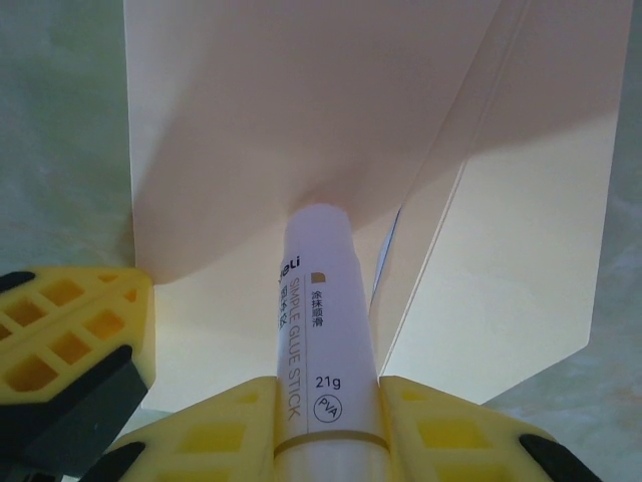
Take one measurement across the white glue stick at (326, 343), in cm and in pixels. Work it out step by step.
True size ≈ 2.2 cm
Endpoints: (279, 343), (371, 343)
Size in pixels = 371 - 279 = 92 px
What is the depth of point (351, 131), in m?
0.125
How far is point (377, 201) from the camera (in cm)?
13.7
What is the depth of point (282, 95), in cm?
12.0
